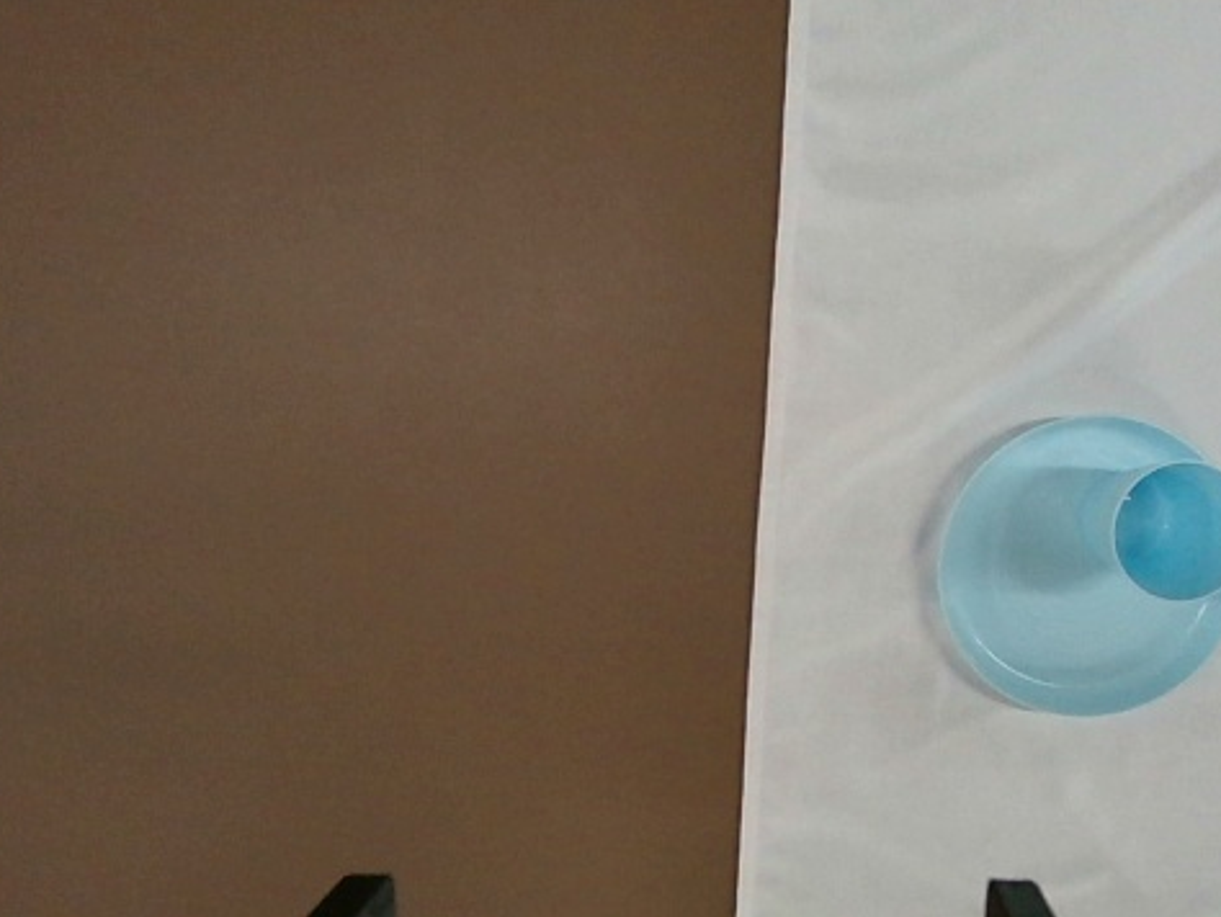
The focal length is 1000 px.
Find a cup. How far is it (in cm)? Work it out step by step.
Pixel: (1181, 529)
Edges: (1166, 462), (1166, 598)
Size in pixels = 598 - 462 = 136 px
Actual size ≈ 7.6 cm
Distance = focal length × actual size / size in pixels = 1000 × 7.6 / 136 = 55.9 cm
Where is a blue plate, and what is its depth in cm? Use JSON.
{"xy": [1023, 622], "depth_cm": 62.1}
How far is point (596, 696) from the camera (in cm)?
63.9
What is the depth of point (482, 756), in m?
0.647
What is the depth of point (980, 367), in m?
0.602
